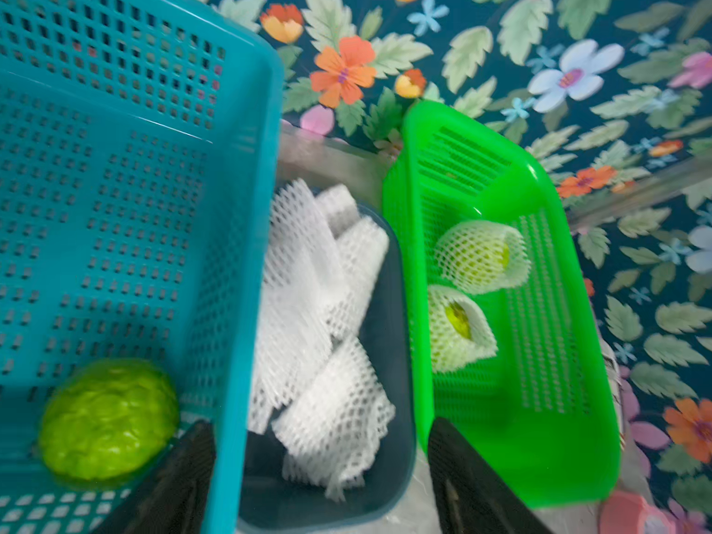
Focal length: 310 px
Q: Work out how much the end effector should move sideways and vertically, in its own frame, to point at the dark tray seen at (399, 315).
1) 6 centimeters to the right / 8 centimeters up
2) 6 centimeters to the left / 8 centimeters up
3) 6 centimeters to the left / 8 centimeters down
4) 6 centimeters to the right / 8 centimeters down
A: 4
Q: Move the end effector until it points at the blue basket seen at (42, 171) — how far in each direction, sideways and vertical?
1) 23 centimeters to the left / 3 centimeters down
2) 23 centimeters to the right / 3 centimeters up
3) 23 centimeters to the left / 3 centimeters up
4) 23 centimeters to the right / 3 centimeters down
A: 3
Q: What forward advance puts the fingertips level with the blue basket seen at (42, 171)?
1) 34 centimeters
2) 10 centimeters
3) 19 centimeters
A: 3
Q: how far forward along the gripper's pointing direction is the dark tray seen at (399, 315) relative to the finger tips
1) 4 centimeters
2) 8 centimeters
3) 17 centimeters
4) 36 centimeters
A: 3
